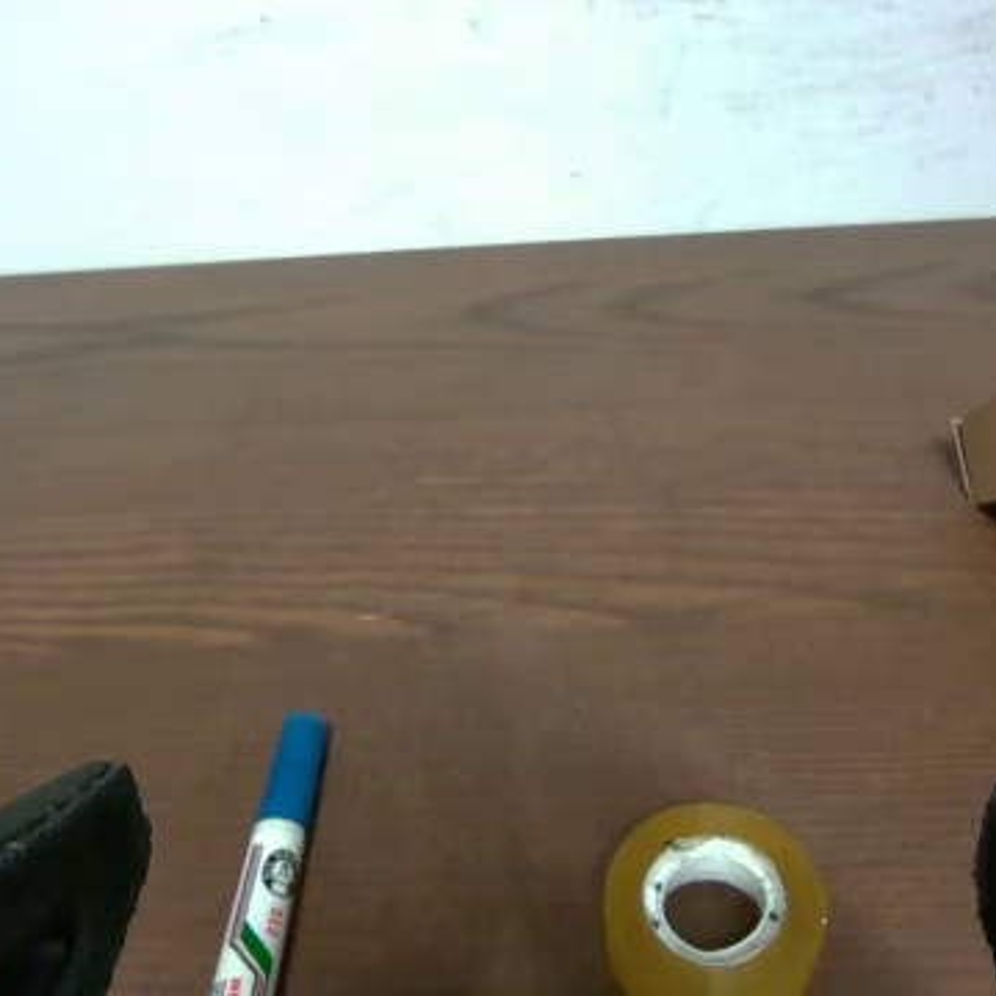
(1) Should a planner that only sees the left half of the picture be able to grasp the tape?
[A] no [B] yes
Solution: [A]
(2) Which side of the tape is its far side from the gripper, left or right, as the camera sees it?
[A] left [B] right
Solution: [B]
